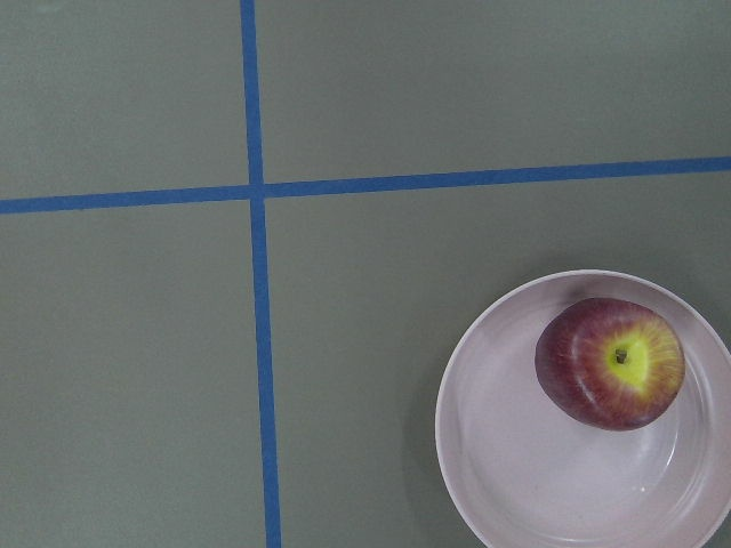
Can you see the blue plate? No.
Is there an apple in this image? Yes.
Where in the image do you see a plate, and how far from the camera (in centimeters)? 537,480, 35.4 centimeters
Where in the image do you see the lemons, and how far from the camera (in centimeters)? No lemons in view, so I can't say.
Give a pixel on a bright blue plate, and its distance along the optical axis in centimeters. I don't see a bright blue plate.
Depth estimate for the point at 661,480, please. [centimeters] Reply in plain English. 35.2 centimeters, roughly.
